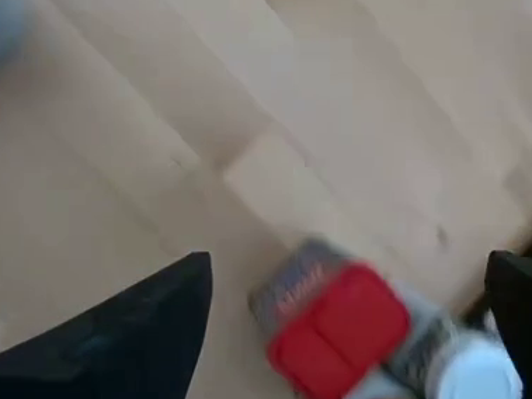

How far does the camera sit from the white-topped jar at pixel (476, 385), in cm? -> 20.8
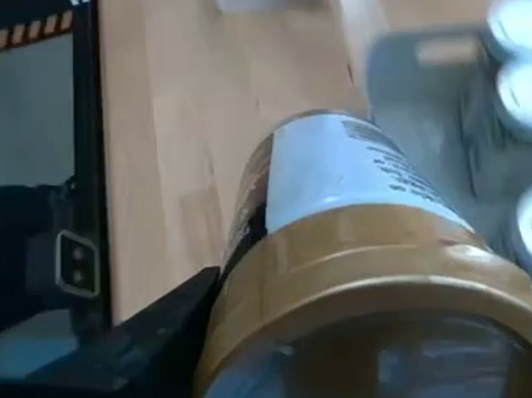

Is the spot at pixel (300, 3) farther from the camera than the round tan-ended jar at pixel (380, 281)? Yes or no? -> yes
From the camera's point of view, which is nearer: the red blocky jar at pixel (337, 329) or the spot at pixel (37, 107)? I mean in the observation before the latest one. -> red blocky jar at pixel (337, 329)
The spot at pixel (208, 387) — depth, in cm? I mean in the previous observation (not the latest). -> 29.5
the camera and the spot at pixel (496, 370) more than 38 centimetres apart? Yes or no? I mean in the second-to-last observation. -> no
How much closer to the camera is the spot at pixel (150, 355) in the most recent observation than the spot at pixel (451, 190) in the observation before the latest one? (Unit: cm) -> 24.0
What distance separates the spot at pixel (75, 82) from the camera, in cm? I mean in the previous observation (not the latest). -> 26.9
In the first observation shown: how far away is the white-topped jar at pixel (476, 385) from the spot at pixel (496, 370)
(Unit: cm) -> 1.3
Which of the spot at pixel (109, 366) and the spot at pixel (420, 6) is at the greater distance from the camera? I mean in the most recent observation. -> spot at pixel (420, 6)
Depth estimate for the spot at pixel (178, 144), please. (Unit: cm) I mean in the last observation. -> 40.4
